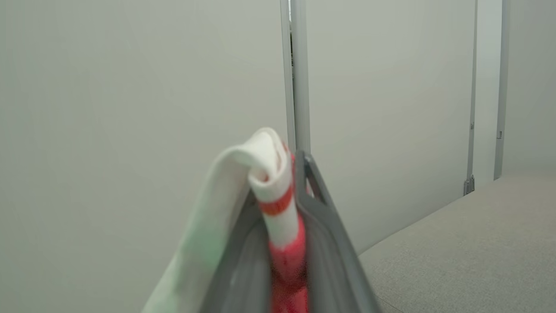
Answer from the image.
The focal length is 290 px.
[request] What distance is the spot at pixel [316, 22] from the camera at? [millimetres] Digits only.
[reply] 735
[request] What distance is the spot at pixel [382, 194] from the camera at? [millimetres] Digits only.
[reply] 1026
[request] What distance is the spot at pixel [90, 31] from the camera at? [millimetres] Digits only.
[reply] 481
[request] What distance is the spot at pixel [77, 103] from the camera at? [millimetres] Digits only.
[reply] 491
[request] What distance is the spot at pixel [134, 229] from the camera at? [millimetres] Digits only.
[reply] 580
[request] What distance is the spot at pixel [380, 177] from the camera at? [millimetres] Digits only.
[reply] 1000
